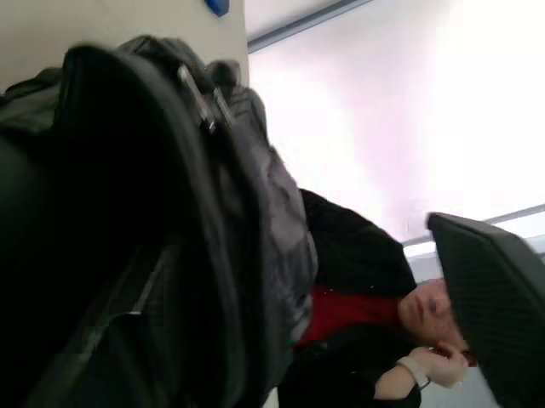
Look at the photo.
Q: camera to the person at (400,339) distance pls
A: Around 84.5 centimeters
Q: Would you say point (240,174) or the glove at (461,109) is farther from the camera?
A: No glove in view, so I can't say.
